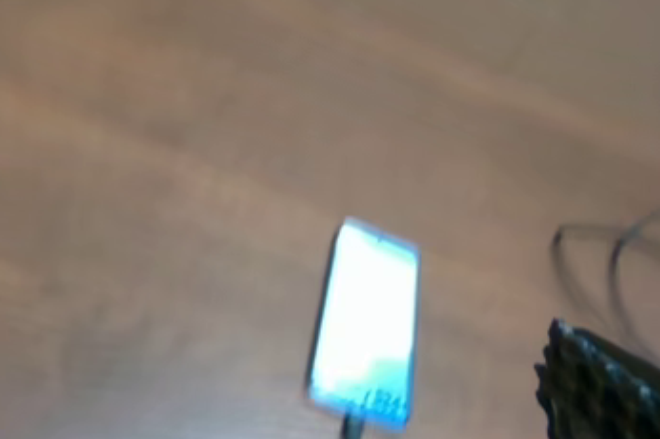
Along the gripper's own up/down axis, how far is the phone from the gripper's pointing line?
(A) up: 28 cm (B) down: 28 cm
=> B
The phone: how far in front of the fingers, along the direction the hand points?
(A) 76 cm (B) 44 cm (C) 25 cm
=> C
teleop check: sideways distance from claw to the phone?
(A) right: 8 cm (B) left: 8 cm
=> A
